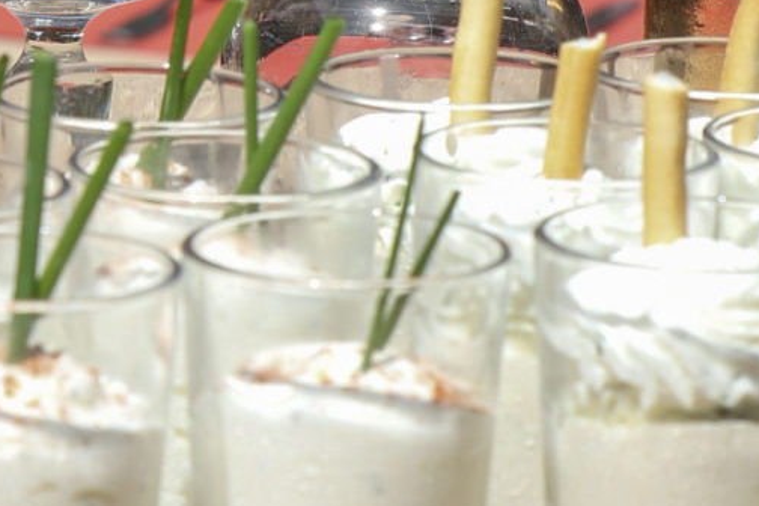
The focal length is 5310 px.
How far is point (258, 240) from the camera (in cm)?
108.3
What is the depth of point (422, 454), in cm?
106.5
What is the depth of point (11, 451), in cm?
105.0
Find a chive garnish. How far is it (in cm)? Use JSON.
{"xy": [32, 199], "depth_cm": 106.5}
